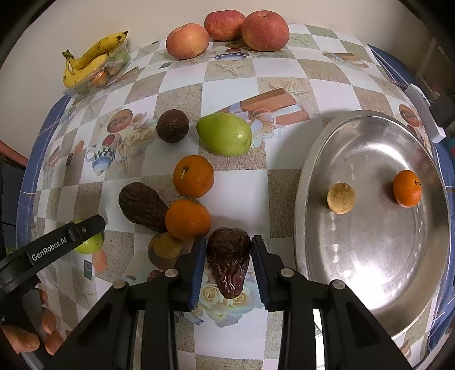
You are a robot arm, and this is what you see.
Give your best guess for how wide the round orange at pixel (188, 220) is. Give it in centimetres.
3.6
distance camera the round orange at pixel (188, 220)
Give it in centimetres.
12.4
